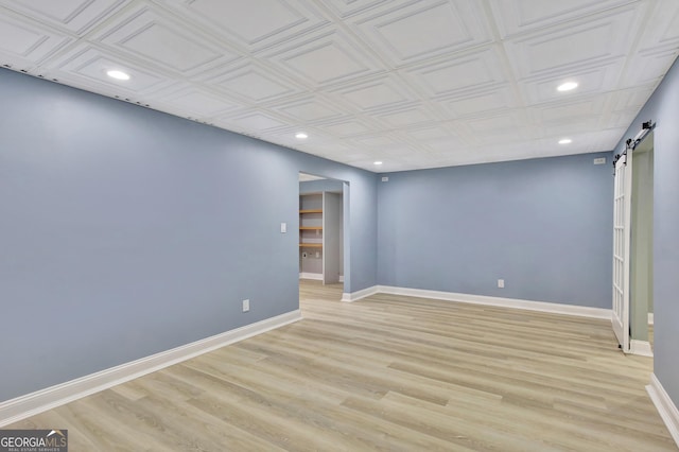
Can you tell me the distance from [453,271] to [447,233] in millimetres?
678

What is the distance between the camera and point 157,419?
90.4 inches

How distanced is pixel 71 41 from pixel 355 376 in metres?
3.15

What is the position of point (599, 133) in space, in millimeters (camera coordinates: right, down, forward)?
(3052, -1088, 3918)

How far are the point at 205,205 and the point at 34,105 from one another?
60.6 inches

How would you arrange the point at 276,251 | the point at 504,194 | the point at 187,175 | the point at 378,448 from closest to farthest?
1. the point at 378,448
2. the point at 187,175
3. the point at 276,251
4. the point at 504,194

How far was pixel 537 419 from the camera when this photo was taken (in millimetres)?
2270

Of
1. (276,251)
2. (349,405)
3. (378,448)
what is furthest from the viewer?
(276,251)

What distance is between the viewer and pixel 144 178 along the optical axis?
3.07 meters

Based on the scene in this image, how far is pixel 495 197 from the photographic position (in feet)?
18.6

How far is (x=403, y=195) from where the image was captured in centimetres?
653

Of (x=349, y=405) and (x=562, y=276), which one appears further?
(x=562, y=276)

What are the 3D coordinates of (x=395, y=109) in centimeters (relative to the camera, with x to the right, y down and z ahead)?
(52, -109, 314)

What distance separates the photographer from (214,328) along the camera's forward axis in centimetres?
368

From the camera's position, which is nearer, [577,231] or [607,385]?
[607,385]

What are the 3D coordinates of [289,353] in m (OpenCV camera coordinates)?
(-0.53, 1.34, 3.51)

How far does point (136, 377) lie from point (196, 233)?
139 centimetres

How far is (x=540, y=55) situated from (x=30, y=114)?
354 centimetres

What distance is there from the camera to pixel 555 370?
306 centimetres

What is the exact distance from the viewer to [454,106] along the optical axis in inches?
120

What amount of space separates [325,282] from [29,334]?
5.96m

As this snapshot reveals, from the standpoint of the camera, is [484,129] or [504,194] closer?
[484,129]

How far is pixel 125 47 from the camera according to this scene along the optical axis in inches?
80.6
